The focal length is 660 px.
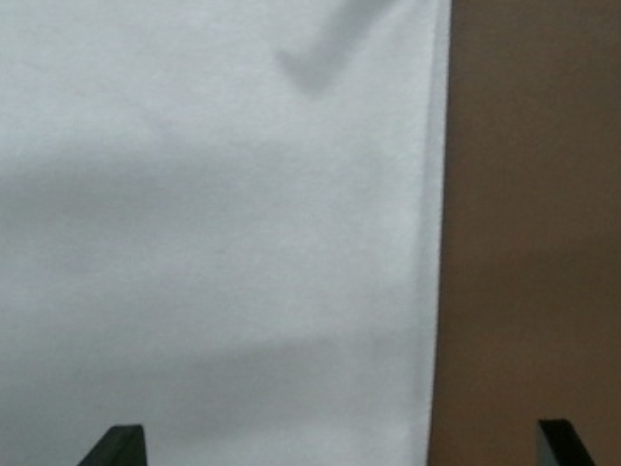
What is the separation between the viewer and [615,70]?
0.256 metres

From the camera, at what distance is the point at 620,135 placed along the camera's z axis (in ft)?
0.856

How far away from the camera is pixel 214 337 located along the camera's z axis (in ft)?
0.875

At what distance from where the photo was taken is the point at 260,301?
265 mm

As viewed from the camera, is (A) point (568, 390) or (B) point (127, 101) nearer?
(B) point (127, 101)

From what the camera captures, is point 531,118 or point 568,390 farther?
point 568,390

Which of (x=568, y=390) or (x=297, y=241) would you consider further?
(x=568, y=390)

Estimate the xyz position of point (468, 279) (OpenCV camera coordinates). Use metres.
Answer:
(0.066, 0.019, 0.271)

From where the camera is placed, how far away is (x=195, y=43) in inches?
9.71

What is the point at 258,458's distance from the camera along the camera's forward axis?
27.3cm

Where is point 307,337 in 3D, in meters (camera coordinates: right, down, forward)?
(0.000, 0.041, 0.267)

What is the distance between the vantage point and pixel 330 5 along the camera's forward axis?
24.1 centimetres

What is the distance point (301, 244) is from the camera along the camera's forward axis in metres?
0.261

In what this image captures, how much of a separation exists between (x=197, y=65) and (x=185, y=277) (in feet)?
0.264

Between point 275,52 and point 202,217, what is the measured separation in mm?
69

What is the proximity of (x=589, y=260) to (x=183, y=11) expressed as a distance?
0.191 m

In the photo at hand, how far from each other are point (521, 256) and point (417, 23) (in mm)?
105

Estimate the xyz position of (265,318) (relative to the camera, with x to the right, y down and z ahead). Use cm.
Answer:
(-1.7, 3.3, 26.6)

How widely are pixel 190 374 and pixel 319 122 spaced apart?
111 millimetres

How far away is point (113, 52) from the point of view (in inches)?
9.74

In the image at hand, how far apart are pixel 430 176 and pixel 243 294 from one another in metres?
0.087
